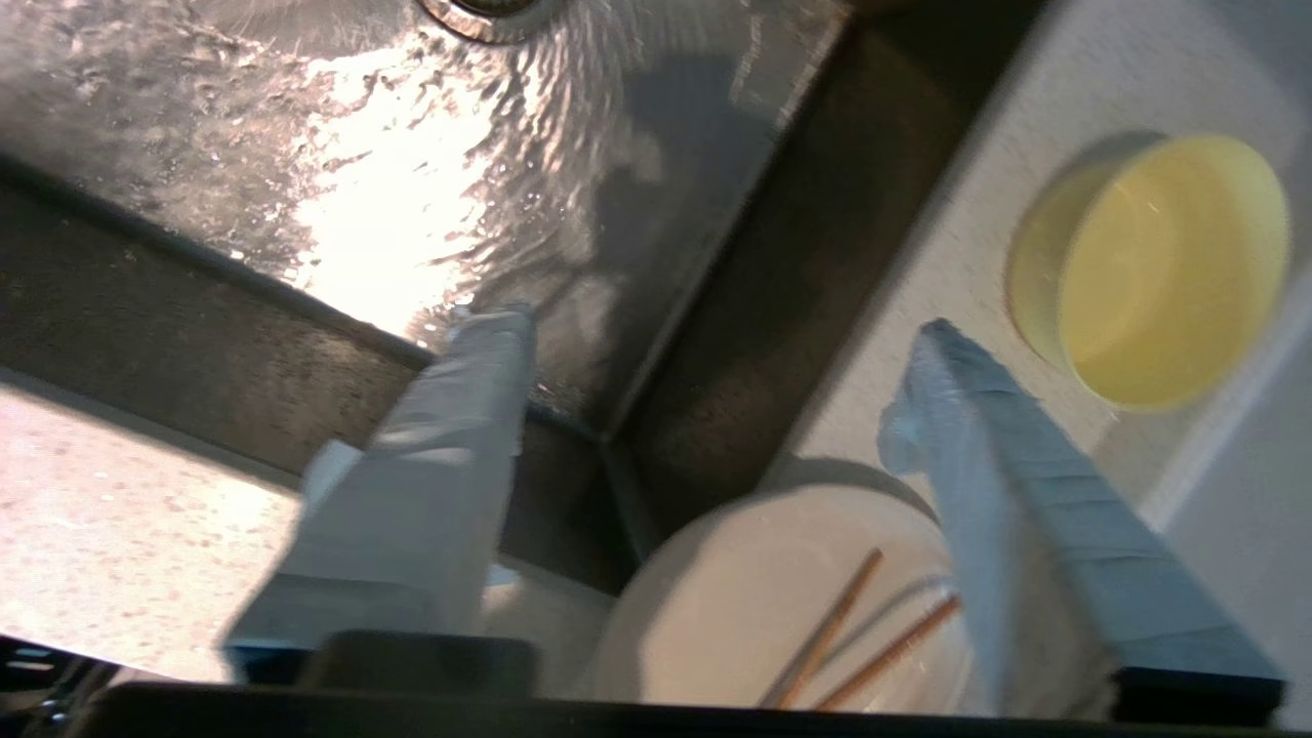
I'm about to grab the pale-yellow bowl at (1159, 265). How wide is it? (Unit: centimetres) 12.1 centimetres
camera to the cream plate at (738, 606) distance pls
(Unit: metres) 0.336 metres
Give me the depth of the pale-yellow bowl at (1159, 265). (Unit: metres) 0.323 metres
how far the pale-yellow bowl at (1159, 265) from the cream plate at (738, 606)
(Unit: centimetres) 26.9 centimetres
